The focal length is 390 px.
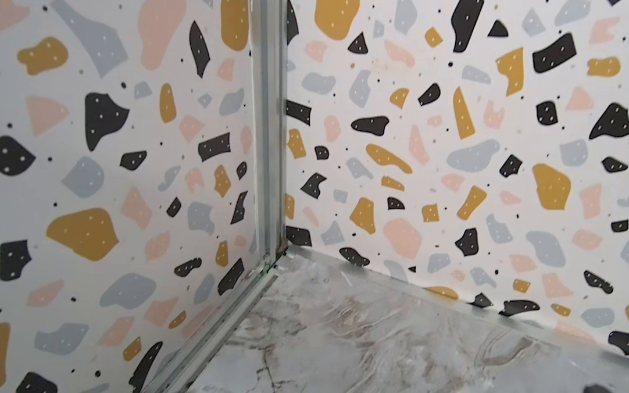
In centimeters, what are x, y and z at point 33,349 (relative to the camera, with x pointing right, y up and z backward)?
(-21.6, -11.2, -35.9)

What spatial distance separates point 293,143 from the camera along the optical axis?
0.56 metres

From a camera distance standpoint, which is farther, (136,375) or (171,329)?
(171,329)

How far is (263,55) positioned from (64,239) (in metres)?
0.27

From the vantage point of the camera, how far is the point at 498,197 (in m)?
0.46

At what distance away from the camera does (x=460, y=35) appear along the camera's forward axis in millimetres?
397

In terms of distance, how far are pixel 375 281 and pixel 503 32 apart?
349 millimetres

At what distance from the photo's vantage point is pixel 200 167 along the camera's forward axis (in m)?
0.47

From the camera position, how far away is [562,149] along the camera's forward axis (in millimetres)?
396

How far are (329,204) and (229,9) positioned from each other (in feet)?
0.88

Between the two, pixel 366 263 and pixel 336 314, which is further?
pixel 366 263

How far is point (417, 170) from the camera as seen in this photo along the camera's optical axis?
49.0 cm

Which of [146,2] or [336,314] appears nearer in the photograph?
[146,2]

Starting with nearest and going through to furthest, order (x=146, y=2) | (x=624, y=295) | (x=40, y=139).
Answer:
(x=40, y=139) < (x=146, y=2) < (x=624, y=295)

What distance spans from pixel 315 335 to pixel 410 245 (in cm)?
17.4

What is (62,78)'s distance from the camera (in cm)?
31.8

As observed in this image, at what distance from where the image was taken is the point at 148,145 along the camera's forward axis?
15.73 inches

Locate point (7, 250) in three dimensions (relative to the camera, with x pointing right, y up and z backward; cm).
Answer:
(-21.0, -3.4, -32.0)

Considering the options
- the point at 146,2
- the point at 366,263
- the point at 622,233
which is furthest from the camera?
the point at 366,263

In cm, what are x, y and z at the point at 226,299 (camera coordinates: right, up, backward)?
(-11.6, -13.4, -58.6)

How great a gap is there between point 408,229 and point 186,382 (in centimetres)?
30.8

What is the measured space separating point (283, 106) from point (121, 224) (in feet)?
0.76

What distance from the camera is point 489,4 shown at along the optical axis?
0.37 metres
